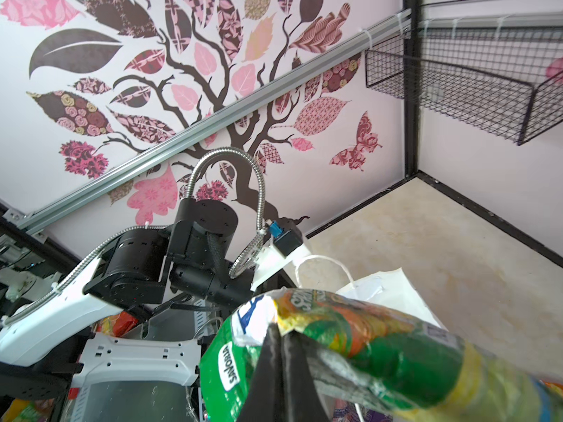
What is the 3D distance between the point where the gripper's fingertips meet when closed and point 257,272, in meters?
0.222

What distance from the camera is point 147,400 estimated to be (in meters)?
0.616

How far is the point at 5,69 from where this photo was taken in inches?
15.68

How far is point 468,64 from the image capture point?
50.4 cm

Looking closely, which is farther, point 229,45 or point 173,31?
point 229,45

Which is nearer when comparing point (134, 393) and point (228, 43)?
point (228, 43)

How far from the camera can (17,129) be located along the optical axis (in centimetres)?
44.8

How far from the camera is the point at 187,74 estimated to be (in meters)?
0.493

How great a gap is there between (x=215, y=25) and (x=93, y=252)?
44.5 centimetres

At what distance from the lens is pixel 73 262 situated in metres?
0.612

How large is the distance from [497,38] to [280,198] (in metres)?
0.584

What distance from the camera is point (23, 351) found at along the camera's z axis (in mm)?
321

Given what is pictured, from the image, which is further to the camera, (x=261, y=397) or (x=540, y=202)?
(x=540, y=202)

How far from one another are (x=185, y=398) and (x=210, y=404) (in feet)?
2.098

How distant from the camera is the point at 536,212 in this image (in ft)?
1.784

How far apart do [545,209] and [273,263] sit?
63.5 centimetres

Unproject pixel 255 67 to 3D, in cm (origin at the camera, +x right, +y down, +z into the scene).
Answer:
(-5.9, -30.7, 52.6)

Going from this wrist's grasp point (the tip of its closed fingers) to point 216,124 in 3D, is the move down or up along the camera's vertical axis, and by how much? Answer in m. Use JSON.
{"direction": "up", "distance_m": 0.234}

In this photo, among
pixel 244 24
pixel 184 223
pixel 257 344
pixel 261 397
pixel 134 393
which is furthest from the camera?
pixel 134 393

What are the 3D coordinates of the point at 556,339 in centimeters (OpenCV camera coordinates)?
(49.6, 21.7, 44.0)

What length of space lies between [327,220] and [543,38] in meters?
0.628

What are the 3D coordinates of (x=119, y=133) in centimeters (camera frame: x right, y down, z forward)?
(-35.4, -16.0, 50.9)

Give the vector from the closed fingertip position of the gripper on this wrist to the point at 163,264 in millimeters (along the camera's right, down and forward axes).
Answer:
(-151, 18, 212)

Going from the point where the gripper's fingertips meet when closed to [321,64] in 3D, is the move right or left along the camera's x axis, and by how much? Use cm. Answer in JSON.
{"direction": "right", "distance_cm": 9.4}

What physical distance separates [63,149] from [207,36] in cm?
37.7

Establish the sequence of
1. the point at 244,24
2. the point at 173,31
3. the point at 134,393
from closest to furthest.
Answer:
1. the point at 173,31
2. the point at 244,24
3. the point at 134,393

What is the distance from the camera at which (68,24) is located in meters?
0.395
